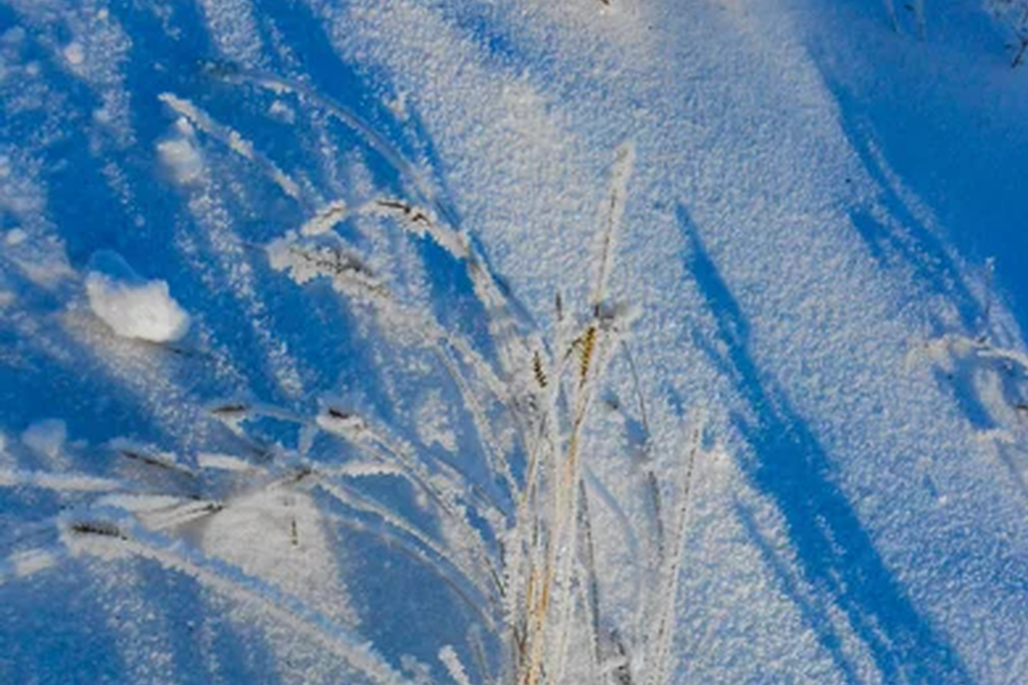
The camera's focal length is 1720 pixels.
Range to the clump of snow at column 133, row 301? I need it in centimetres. 77.0 cm
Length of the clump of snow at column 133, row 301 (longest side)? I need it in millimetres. 50 mm
